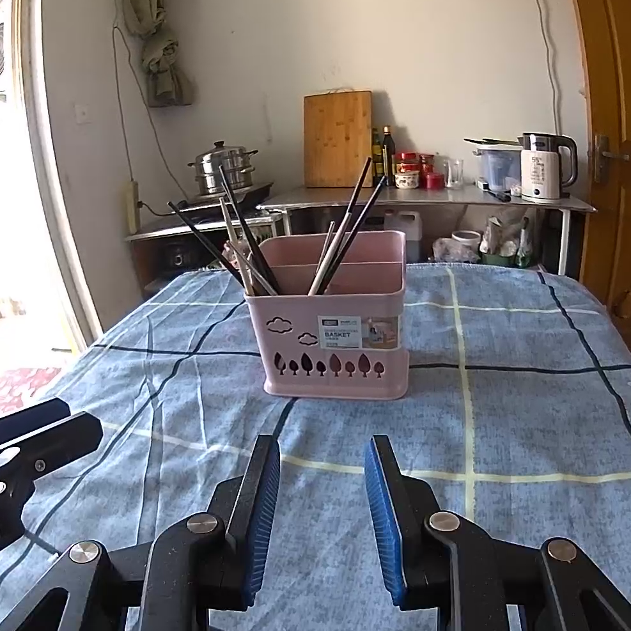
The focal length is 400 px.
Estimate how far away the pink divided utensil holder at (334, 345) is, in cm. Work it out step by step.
True size: about 13.9 cm
Edge pixels: (252, 319), (402, 314)
Size in pixels = sqrt((402 - 252)^2 + (319 - 314)^2) = 150 px
Depth = focal length * true size / size in pixels = 400 * 13.9 / 150 = 37.1 cm
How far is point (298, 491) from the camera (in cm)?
29.1
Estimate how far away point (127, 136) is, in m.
1.416
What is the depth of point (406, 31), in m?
1.250
